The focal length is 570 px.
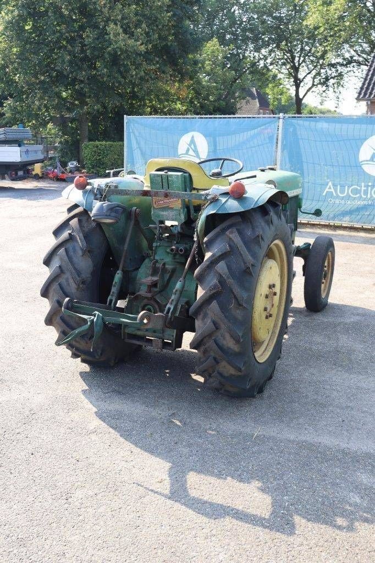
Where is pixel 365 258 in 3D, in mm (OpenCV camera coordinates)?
(2810, -360, 9023)

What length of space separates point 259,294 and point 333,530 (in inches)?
67.5

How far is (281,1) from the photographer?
4038 cm

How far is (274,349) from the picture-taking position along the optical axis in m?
4.42

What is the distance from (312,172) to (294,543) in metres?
9.37

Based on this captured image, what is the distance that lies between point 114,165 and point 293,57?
26.3m

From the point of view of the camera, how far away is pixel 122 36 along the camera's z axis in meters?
20.4

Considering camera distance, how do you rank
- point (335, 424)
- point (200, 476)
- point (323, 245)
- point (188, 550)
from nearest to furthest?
point (188, 550) < point (200, 476) < point (335, 424) < point (323, 245)

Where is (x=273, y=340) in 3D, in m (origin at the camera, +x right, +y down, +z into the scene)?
(0.68, 0.46, 4.52)

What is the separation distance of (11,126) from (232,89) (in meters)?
14.4

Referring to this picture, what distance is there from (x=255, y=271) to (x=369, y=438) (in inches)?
51.6

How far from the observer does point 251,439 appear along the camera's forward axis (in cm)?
366

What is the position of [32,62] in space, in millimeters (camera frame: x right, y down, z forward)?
(-5783, -8167, 21344)

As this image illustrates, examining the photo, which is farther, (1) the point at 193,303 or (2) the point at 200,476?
(1) the point at 193,303

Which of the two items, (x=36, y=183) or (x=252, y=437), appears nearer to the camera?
(x=252, y=437)

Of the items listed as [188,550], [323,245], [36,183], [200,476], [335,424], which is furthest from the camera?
[36,183]

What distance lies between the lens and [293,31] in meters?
40.7

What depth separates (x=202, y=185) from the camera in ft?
15.9

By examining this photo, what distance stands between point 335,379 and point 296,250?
192 centimetres

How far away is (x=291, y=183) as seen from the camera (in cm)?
621

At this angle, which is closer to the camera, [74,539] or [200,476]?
[74,539]

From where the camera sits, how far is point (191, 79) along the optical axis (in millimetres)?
25781

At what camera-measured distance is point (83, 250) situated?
4.37 m
